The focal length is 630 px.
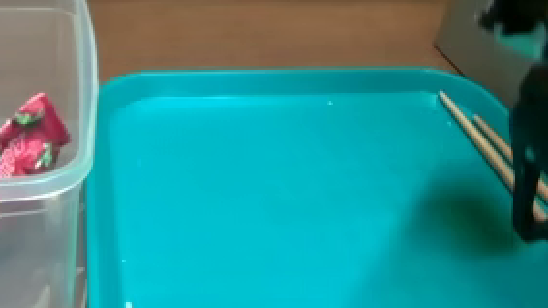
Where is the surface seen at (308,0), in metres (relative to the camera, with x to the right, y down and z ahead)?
(0.036, -0.158, 0.637)

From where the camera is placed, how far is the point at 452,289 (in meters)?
0.335

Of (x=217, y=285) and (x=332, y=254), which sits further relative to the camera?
(x=332, y=254)

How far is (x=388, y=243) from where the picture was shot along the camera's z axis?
0.357 metres

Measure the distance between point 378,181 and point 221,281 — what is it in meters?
0.131

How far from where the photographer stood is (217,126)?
427mm

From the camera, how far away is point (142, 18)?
0.555 meters

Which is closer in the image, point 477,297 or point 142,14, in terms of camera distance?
point 477,297

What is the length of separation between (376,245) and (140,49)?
263mm

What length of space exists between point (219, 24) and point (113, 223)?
276mm

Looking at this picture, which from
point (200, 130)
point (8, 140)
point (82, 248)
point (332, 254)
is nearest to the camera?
point (8, 140)

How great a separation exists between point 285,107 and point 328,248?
14.0cm

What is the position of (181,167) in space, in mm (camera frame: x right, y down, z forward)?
(-57, 8, 388)

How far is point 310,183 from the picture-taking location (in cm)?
39.2

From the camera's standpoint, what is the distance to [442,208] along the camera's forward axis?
0.388 meters

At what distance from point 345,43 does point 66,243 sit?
1.271ft

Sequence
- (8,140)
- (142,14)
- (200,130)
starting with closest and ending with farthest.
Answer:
(8,140), (200,130), (142,14)

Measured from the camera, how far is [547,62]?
0.279m

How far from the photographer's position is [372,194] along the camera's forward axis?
39.0 centimetres

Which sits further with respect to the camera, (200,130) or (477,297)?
(200,130)

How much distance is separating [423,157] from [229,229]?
152 mm

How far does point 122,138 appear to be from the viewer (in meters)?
0.403

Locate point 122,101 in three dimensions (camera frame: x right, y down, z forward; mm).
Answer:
(-103, -36, 428)
